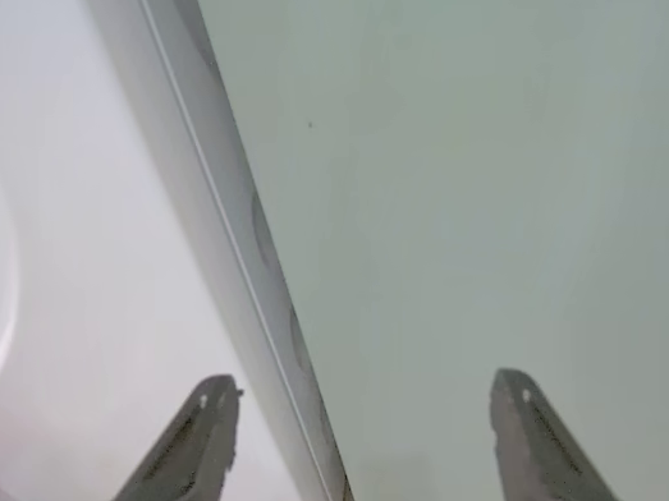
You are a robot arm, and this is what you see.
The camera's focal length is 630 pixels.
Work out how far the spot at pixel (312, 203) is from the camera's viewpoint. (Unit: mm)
294mm.

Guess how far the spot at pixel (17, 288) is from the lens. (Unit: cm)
33.1cm.

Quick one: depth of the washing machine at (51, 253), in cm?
31.4cm.

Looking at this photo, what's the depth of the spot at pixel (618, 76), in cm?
25.1cm.

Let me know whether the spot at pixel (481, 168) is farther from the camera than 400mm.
No.

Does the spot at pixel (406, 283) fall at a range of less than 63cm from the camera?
Yes.

